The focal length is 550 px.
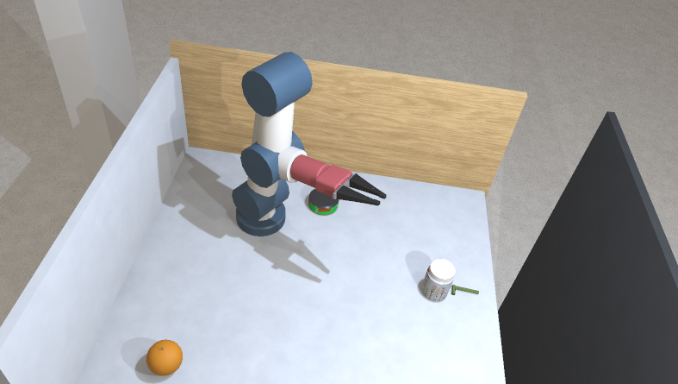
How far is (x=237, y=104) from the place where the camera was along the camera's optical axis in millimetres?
1551

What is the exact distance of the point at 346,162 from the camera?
65.13 inches

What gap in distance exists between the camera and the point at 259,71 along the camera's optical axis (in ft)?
3.619

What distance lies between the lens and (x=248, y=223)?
1.439 meters

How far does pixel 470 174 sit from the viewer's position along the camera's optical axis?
1.633m

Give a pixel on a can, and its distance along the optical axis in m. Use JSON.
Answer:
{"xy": [322, 203], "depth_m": 1.518}

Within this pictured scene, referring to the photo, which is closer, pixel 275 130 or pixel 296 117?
pixel 275 130

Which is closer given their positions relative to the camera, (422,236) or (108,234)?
(108,234)

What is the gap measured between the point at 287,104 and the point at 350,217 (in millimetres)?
486

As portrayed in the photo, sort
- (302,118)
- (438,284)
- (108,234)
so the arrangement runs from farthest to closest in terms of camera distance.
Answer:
(302,118)
(438,284)
(108,234)

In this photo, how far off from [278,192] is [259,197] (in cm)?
5.9

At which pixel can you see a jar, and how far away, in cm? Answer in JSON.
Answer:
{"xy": [438, 280], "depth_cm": 130.6}

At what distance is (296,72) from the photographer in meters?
1.137

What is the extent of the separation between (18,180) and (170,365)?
1.743 m

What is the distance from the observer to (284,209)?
1.490 m

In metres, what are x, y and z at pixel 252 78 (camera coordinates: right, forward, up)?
(-0.174, 1.116, 0.230)

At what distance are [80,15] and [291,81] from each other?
1.007 metres

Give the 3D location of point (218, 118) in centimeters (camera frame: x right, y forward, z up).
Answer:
(-34.9, 159.3, 21.2)

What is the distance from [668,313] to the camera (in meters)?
1.062
